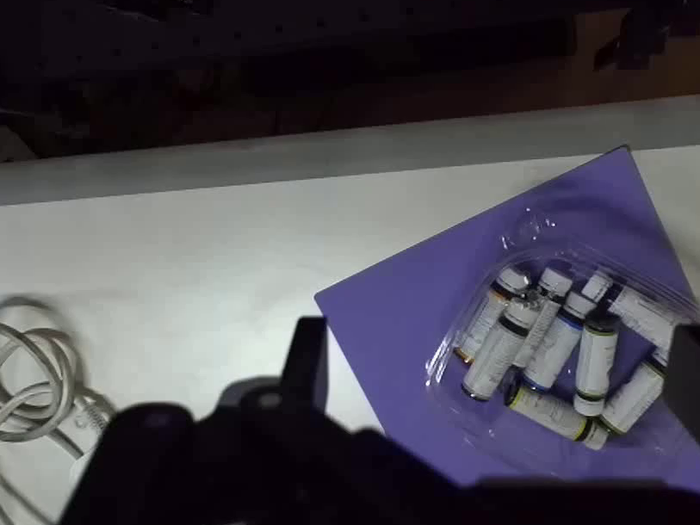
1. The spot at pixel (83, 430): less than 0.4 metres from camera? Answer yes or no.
No
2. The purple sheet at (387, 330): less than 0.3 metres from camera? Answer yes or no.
No
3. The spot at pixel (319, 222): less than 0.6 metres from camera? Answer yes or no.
Yes
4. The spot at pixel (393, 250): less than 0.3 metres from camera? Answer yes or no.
No
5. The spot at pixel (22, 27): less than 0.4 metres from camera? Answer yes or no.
No
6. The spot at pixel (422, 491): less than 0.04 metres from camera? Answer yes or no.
No
